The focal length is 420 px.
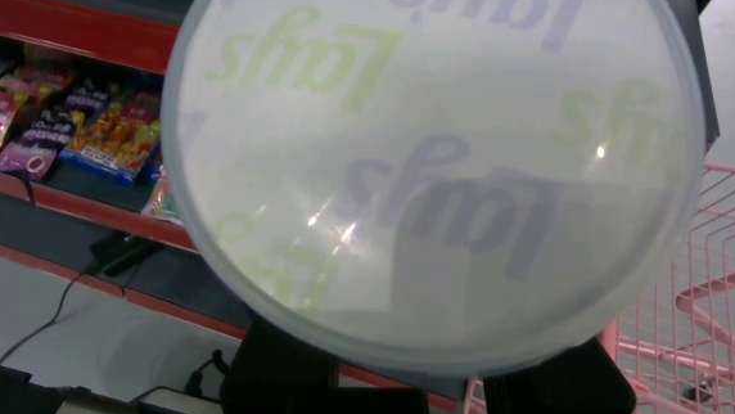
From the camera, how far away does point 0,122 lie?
2.600ft

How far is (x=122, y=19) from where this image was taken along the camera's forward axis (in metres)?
0.330

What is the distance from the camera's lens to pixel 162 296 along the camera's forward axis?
1.056 meters

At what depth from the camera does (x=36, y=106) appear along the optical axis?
2.708 feet

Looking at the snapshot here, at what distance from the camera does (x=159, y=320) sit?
1128 mm

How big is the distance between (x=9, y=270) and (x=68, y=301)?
20.5 centimetres

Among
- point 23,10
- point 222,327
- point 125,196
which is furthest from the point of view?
point 222,327

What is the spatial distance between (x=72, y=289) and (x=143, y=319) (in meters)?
0.230

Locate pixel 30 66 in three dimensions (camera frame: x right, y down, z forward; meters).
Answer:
(-0.712, -0.297, 0.883)

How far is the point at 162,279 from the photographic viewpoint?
1076mm

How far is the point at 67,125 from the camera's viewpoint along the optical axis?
80.4 cm

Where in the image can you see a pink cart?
(716, 296)

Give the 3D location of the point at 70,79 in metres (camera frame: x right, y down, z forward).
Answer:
(-0.619, -0.266, 0.871)

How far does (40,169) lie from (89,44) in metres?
0.540

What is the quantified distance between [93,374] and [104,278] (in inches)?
9.74

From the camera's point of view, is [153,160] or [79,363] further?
[79,363]

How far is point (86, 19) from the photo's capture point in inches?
13.33

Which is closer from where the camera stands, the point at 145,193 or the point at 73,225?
the point at 145,193
